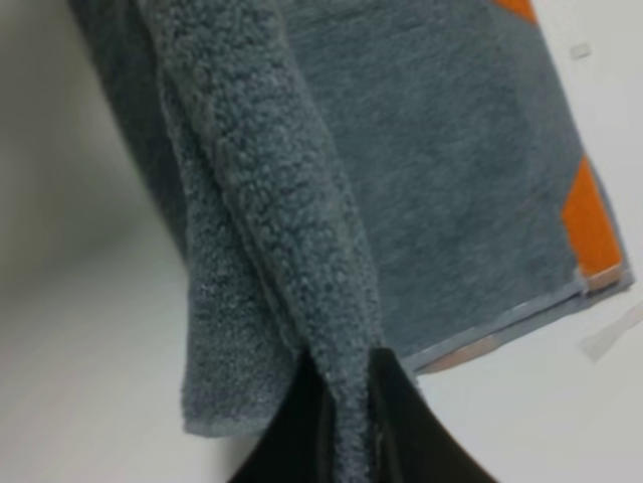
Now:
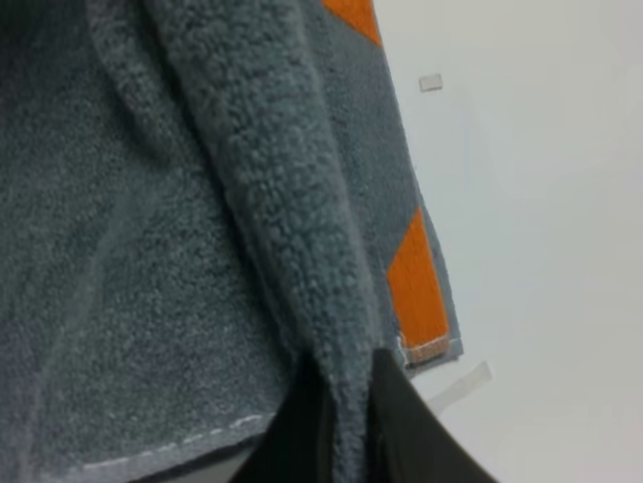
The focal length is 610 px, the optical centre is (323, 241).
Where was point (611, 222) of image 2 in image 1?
out of view
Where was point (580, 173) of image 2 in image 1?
out of view
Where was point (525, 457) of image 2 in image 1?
out of view
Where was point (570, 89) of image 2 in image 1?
out of view
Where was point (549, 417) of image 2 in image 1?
out of view
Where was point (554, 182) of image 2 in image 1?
out of view
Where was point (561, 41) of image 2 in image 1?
out of view
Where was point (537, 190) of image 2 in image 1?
out of view
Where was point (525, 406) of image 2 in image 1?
out of view
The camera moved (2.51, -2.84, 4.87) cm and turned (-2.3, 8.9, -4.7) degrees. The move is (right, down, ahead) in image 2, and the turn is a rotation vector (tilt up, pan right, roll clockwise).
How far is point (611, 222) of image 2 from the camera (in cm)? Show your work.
Same point in image 1: out of view, so can't triangulate
Estimated depth ~ 25.8 cm
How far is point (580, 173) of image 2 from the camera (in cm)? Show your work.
Same point in image 1: out of view, so can't triangulate
Estimated depth ~ 25.3 cm
